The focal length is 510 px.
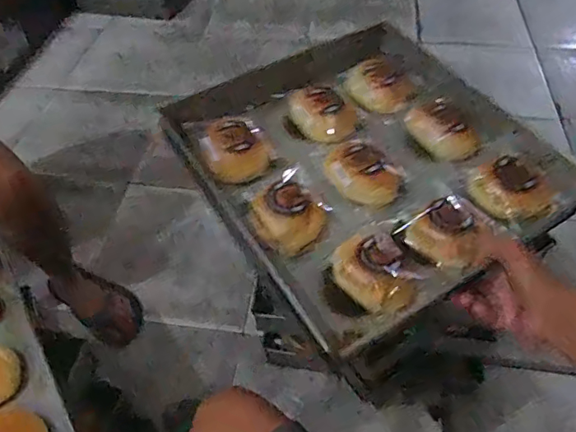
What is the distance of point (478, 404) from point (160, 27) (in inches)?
67.76

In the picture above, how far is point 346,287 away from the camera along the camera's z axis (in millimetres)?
576

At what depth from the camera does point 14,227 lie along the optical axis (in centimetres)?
96.3

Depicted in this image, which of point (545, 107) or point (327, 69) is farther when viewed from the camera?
point (545, 107)

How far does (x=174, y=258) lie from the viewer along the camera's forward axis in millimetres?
1237

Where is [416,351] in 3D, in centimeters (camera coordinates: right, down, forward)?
(24.8, 26.1, 99.7)

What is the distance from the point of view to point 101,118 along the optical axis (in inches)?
60.96

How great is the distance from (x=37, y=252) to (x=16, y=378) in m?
0.397

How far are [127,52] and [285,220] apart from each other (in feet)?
5.185

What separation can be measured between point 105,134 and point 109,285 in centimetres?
60.9

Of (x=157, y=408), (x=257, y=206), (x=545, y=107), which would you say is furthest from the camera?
(x=545, y=107)

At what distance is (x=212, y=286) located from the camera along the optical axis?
1200 mm

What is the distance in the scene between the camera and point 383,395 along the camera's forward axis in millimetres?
976

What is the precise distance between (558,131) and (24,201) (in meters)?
1.524

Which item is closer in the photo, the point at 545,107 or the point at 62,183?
the point at 62,183

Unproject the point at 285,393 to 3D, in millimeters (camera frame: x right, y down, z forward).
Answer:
(-6, 344, 1001)

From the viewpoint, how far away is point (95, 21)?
1.911 meters

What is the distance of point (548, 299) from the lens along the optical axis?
49.2 cm

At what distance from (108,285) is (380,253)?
73.0cm

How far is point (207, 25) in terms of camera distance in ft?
6.466

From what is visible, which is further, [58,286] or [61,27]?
[61,27]

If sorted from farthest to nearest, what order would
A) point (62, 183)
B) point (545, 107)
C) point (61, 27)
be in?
point (61, 27)
point (545, 107)
point (62, 183)

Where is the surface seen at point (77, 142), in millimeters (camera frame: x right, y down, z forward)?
(-647, -226, 1536)
